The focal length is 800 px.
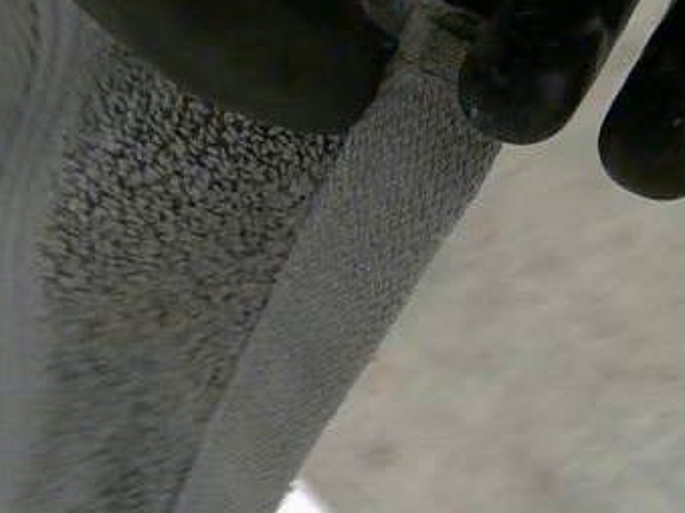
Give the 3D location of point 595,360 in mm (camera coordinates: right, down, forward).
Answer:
(200, 82, 621)

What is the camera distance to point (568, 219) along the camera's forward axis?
634mm

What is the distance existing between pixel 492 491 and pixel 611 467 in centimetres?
9.9

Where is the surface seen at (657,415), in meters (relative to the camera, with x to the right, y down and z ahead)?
(0.242, 0.121, 0.600)

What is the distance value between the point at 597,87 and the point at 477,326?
0.718 ft

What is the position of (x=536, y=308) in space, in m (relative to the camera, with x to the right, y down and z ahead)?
(0.158, 0.042, 0.642)

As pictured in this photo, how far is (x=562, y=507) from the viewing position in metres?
0.63

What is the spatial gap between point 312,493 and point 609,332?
29.6cm

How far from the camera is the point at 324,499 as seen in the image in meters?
0.72

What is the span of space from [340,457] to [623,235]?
310 mm

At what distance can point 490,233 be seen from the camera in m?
0.66

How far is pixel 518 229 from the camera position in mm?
651

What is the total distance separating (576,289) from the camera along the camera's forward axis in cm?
62.9

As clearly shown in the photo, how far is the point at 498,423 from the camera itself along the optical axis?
2.145ft

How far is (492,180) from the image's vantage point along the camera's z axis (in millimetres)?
662

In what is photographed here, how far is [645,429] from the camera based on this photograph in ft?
1.98
